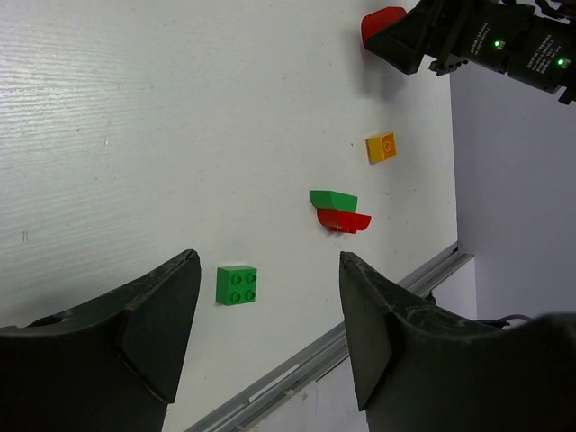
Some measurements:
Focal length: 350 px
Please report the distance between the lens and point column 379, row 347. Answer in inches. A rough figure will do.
3 in.
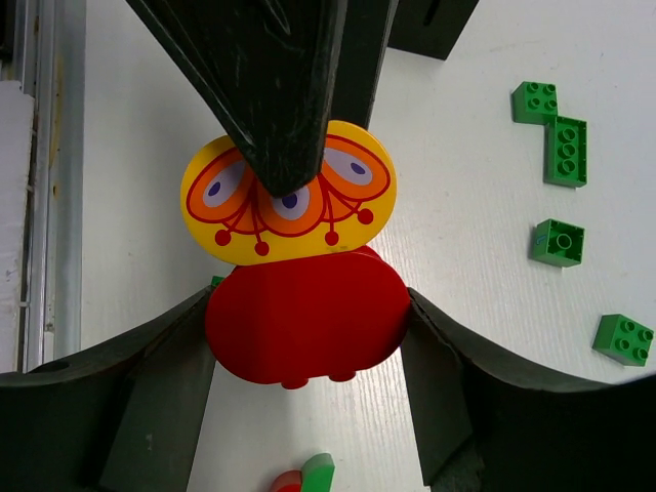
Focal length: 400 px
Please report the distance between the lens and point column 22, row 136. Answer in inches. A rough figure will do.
13 in.
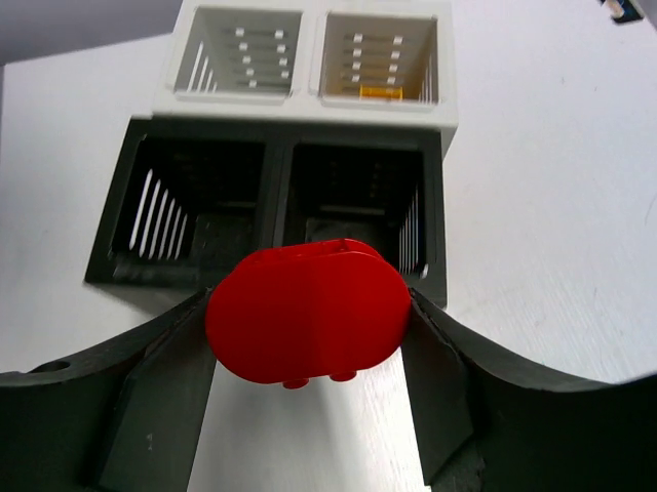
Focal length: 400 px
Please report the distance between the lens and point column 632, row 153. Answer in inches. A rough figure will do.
15 in.
